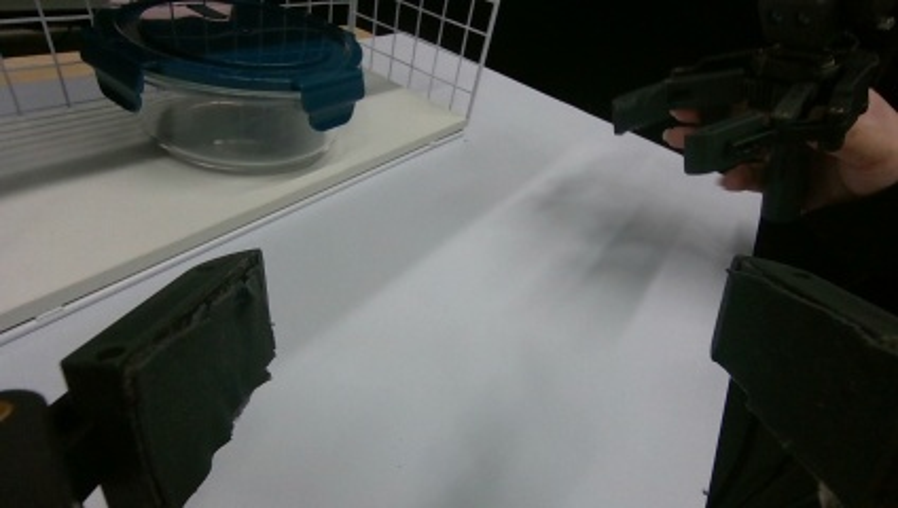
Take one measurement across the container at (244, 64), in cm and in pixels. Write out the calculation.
True size ~ 14.2 cm
Edges: (100, 86), (363, 86)
Size in pixels = 363 - 100 = 263 px
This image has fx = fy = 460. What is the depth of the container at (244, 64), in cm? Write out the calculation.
Depth = focal length * true size / size in pixels = 460 * 14.2 / 263 = 24.8 cm
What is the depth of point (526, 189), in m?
0.383
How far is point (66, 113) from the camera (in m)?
0.294
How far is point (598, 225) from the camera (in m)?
0.364
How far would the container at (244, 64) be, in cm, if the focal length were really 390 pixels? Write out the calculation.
Depth = focal length * true size / size in pixels = 390 * 14.2 / 263 = 21.1 cm
